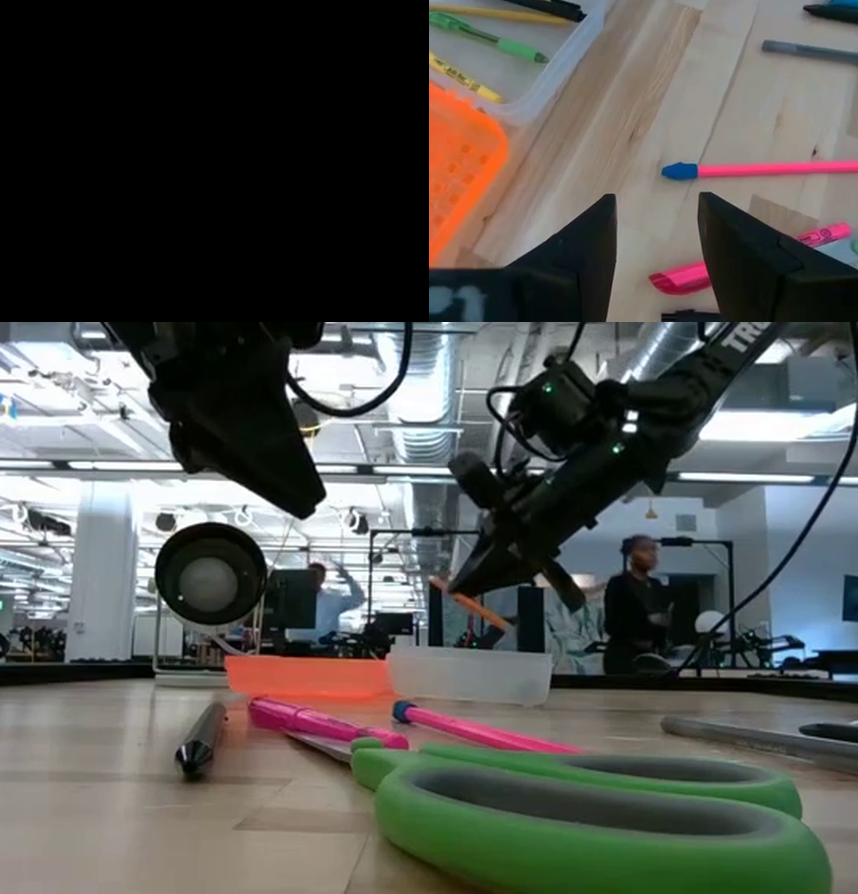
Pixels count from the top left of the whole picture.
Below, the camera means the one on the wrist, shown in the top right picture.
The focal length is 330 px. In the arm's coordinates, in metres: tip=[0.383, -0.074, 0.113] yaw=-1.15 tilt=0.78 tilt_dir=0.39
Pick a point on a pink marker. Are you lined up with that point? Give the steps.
Pink marker: pixel (686, 278)
Spot straight below the gripper: (642, 254)
Offset right in the image ≈ 0.027 m
Offset up in the image ≈ -0.015 m
Image right, in the arm's axes = (cos(yaw), sin(yaw)) = (cos(-1.15), sin(-1.15)) = (0.408, -0.913)
Image up, in the arm's axes = (-sin(yaw), cos(yaw)) = (0.913, 0.408)
Move = offset right × image right + offset up × image up = 0.027 × (0.408, -0.913) + (-0.015) × (0.913, 0.408) = (-0.003, -0.031) m
Goal = tip + move = (0.383, -0.074) + (-0.003, -0.031) = (0.380, -0.105) m
Length of the move = √((-0.003)² + (-0.031)²) = 0.031 m
Lined up (within 0.02 m)? 0.031 ≥ 0.02, so no
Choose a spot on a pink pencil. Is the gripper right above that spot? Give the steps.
Pink pencil: pixel (790, 171)
Spot straight below the gripper: (642, 254)
Offset right in the image ≈ 0.108 m
Offset up in the image ≈ 0.057 m
Image right, in the arm's axes = (cos(yaw), sin(yaw)) = (cos(-1.15), sin(-1.15)) = (0.408, -0.913)
Image up, in the arm's axes = (-sin(yaw), cos(yaw)) = (0.913, 0.408)
Move = offset right × image right + offset up × image up = 0.108 × (0.408, -0.913) + 0.057 × (0.913, 0.408) = (0.096, -0.075) m
Goal = tip + move = (0.383, -0.074) + (0.096, -0.075) = (0.479, -0.149) m
Length of the move = √(0.096² + (-0.075)²) = 0.122 m
Lined up (within 0.02 m)? 0.122 ≥ 0.02, so no
